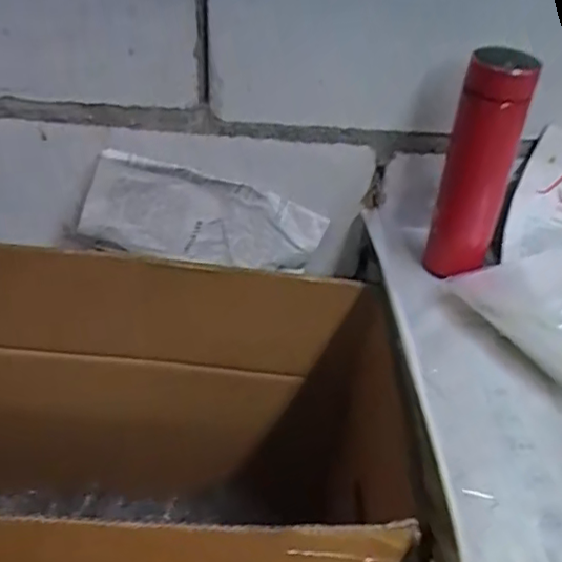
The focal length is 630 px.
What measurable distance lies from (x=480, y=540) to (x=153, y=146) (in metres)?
0.564

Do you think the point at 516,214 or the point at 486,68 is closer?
the point at 486,68

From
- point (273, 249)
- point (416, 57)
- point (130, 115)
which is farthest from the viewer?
point (416, 57)

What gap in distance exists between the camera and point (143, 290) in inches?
29.36

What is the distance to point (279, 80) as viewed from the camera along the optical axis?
0.802 metres

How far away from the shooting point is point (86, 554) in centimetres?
44.7

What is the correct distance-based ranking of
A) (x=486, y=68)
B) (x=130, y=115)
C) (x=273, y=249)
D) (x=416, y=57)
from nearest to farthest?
1. (x=486, y=68)
2. (x=130, y=115)
3. (x=273, y=249)
4. (x=416, y=57)

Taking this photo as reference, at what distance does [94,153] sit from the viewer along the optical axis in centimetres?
77.5

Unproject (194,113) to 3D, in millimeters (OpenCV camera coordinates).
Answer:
(-104, -202, 762)

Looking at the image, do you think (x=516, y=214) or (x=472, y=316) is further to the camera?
(x=516, y=214)

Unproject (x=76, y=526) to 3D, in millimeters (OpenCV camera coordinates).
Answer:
(-141, 169, 431)

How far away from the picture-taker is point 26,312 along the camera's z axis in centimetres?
74.7

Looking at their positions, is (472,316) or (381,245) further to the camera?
(381,245)

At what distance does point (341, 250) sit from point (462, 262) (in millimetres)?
182

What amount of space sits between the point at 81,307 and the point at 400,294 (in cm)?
37.6

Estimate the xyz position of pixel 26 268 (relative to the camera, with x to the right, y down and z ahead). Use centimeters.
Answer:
(-28.0, -1.4, 69.2)

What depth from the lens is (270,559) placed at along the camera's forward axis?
460 millimetres

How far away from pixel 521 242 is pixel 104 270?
0.477 meters

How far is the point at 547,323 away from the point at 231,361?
1.341ft

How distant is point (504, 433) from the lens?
511 millimetres

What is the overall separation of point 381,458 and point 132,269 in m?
0.365

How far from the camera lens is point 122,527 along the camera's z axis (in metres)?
0.430

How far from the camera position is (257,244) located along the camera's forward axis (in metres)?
0.806
